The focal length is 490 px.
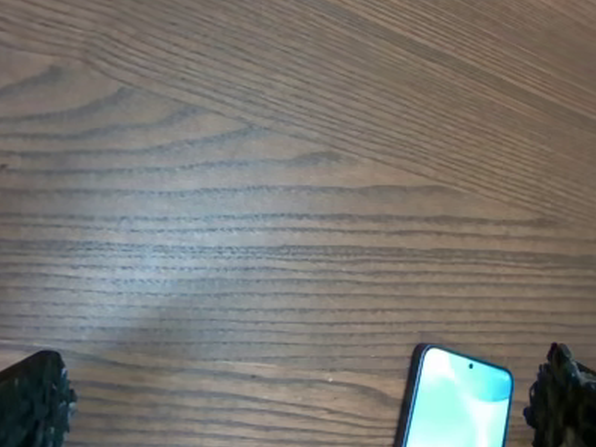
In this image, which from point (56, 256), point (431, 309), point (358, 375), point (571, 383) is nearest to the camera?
point (571, 383)

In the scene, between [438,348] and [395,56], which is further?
[395,56]

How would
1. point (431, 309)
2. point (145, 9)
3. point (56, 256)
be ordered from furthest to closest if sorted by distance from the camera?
point (431, 309)
point (145, 9)
point (56, 256)

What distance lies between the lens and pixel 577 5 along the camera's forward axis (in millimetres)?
399

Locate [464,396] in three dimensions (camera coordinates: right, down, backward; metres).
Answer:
(0.098, 0.102, -0.288)

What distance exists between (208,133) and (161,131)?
0.90 inches

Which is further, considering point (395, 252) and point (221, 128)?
point (395, 252)

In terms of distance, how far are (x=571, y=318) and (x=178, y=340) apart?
28.1cm

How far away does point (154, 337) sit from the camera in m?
0.224

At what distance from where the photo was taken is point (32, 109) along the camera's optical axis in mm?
212

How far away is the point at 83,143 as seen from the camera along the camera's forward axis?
220mm

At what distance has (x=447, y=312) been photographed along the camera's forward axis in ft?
0.984

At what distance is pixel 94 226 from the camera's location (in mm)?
218

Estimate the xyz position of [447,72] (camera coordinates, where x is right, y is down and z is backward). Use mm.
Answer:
(101, -102, -323)

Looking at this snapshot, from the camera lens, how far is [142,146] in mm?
231

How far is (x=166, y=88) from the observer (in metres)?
0.239

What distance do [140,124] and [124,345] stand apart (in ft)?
0.333

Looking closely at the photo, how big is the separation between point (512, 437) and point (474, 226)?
137mm

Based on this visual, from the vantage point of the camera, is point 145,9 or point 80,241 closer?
point 80,241

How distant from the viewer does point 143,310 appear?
22.3 centimetres

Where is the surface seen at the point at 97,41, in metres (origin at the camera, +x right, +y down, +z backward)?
(-0.094, -0.085, -0.227)

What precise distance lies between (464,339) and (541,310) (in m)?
0.075
